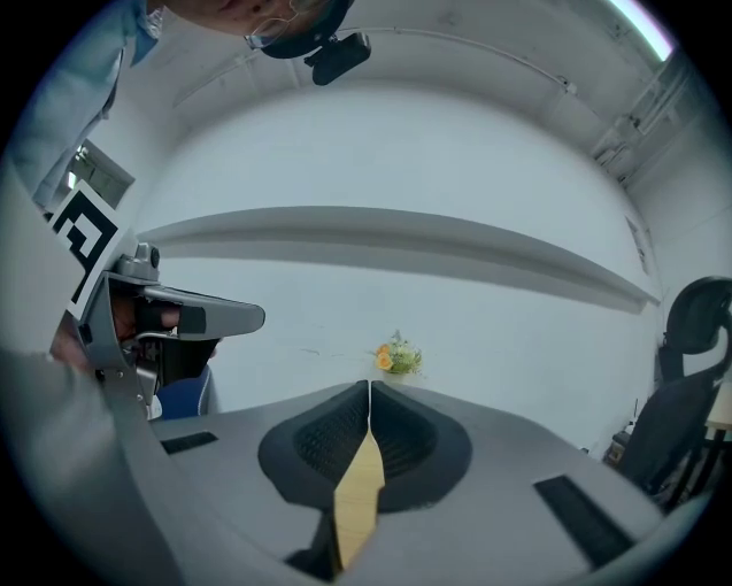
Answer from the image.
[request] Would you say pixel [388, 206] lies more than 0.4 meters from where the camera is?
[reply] yes
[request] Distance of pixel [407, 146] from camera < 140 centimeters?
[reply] yes
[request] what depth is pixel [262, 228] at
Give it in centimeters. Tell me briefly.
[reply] Pixel [262, 228] has a depth from the camera of 70.6 centimeters.
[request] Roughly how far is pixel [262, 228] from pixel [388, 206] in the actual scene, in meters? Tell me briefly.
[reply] From pixel [262, 228] to pixel [388, 206] it is 0.576 meters.
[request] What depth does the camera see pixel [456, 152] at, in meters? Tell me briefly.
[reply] The camera is separated from pixel [456, 152] by 0.651 meters.
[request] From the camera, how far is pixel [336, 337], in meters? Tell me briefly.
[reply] The distance from the camera to pixel [336, 337] is 0.630 meters.
